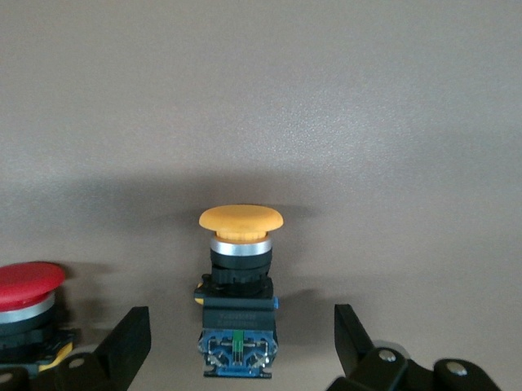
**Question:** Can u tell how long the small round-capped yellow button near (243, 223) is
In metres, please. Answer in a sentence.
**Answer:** The overall length of the small round-capped yellow button near (243, 223) works out to 0.038 metres.

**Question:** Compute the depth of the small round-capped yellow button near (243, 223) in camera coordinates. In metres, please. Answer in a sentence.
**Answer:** The range from the camera to the small round-capped yellow button near (243, 223) is 0.143 metres.

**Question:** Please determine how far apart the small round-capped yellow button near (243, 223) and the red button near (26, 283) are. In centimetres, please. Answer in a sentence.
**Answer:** As the crow flies, the small round-capped yellow button near (243, 223) to the red button near (26, 283) is 10.6 centimetres.

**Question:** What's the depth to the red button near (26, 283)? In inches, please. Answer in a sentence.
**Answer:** The camera sees the red button near (26, 283) at a depth of 5.8 inches.

